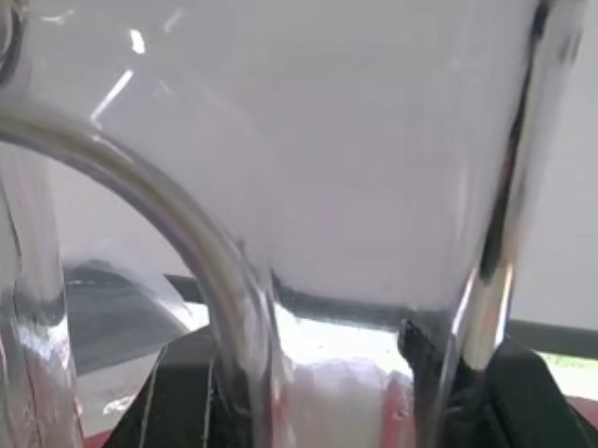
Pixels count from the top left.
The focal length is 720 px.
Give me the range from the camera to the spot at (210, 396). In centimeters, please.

Approx. 7.0 cm

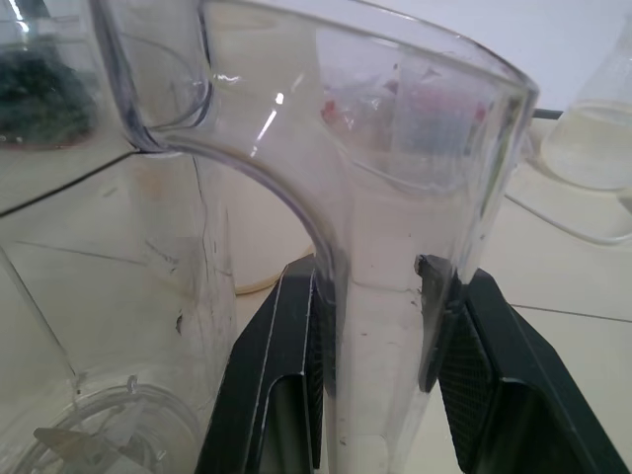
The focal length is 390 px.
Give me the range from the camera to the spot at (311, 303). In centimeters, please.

Approx. 6.9 cm

